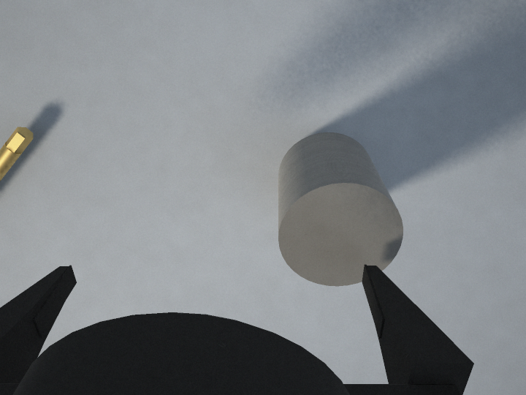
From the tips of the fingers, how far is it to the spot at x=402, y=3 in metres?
0.124 m

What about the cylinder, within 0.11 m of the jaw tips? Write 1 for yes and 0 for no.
1

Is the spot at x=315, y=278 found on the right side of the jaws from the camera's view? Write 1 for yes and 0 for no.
1

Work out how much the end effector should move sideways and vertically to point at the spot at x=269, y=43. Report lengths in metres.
0.018 m right, 0.070 m up

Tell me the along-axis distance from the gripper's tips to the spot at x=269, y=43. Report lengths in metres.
0.058 m

